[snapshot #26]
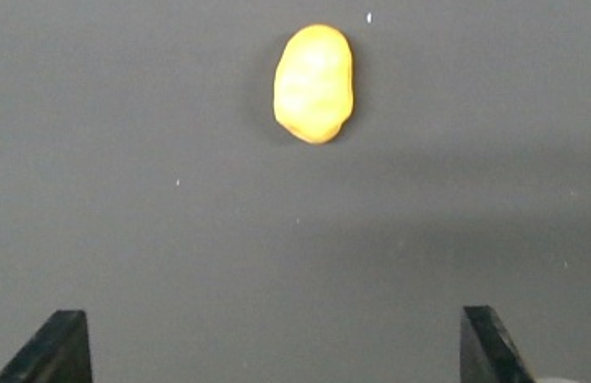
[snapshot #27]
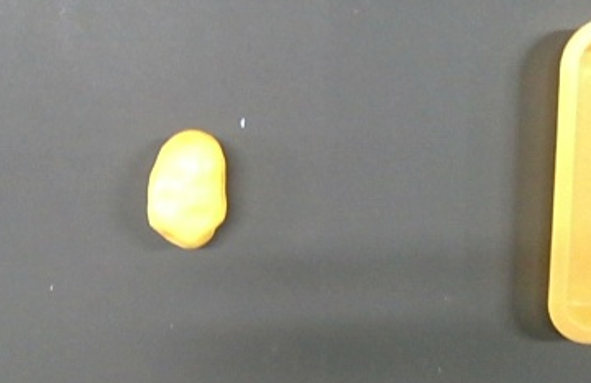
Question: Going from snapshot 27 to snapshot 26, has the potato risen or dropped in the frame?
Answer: risen

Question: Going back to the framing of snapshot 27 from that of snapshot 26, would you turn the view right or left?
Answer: right

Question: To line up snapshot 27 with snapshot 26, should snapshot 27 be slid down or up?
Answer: up

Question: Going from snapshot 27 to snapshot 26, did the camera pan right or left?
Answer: left

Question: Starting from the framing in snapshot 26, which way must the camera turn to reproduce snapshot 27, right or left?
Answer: right

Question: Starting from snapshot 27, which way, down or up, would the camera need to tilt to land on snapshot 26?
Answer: down

